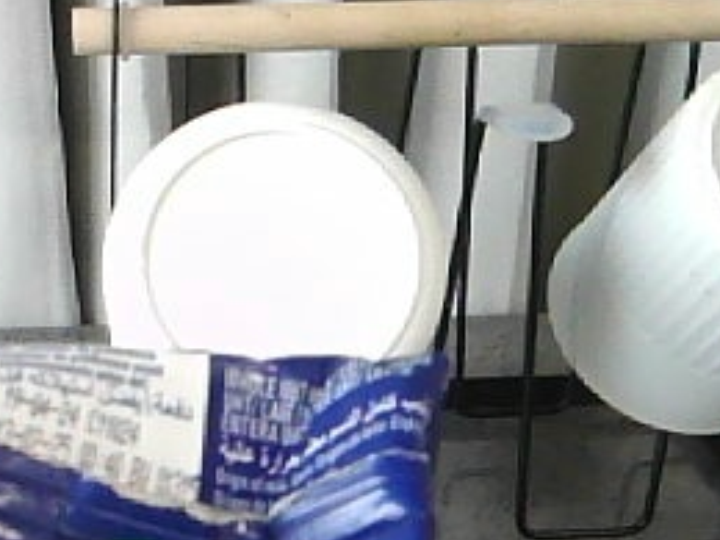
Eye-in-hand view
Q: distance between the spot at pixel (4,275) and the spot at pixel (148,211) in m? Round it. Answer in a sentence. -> The 3D distance between the spot at pixel (4,275) and the spot at pixel (148,211) comes to 0.25 m.
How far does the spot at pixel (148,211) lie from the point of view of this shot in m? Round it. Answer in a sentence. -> The spot at pixel (148,211) lies at roughly 0.34 m from the camera.
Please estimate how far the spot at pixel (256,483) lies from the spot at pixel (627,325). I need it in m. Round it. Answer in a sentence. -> The 3D distance between the spot at pixel (256,483) and the spot at pixel (627,325) comes to 0.26 m.
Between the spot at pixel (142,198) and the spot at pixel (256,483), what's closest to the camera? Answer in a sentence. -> Of the spot at pixel (142,198) and the spot at pixel (256,483), the camera is closer to the spot at pixel (256,483).
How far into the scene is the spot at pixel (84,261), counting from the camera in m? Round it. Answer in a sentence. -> From where the picture was taken, the spot at pixel (84,261) is about 0.57 m away.
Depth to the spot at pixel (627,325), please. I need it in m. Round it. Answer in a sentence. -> Along the camera's viewing axis, the spot at pixel (627,325) is 0.40 m out.
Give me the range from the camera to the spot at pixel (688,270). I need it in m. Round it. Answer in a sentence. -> Measured from the camera, the spot at pixel (688,270) is 0.37 m away.
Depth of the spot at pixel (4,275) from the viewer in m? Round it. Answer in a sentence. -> The camera sees the spot at pixel (4,275) at a depth of 0.57 m.
